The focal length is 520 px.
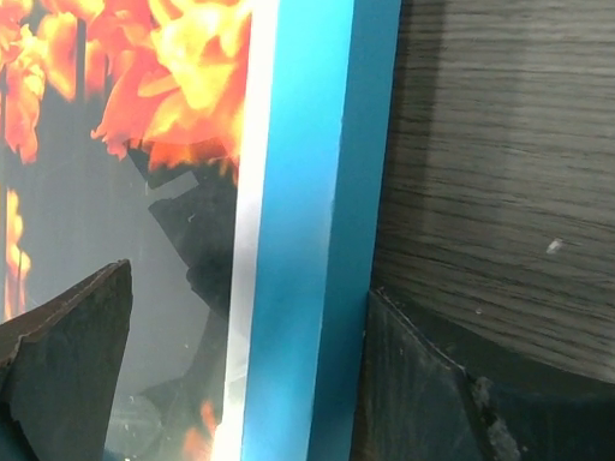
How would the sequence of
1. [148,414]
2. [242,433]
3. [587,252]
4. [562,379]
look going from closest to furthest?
1. [562,379]
2. [587,252]
3. [242,433]
4. [148,414]

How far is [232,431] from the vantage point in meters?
0.146

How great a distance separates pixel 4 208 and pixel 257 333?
0.162 m

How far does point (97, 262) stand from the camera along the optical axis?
7.29 inches

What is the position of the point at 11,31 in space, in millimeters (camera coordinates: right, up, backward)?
(-131, 88, -214)

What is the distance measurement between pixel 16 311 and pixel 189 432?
121 millimetres

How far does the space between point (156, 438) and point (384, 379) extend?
0.091 metres

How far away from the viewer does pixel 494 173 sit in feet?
0.419

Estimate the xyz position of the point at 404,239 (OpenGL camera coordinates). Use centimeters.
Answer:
(2.5, -0.2, -14.1)

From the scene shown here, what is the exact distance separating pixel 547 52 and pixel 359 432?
0.106 m

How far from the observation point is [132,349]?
0.572ft

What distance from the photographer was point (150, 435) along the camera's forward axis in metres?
0.170

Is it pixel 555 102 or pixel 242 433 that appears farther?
pixel 242 433

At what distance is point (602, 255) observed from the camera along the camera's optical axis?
118 millimetres

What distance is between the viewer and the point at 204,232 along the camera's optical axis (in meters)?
0.149

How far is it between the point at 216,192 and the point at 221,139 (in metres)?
0.015

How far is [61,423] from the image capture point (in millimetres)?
96

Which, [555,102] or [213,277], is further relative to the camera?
[213,277]

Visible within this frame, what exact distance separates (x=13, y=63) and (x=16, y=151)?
0.129 feet

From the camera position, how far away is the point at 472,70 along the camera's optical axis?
128 millimetres

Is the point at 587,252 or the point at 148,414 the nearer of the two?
the point at 587,252

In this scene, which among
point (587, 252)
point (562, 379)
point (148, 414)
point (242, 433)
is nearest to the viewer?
point (562, 379)

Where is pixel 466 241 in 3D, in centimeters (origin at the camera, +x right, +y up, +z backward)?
(3.8, -0.3, -13.3)
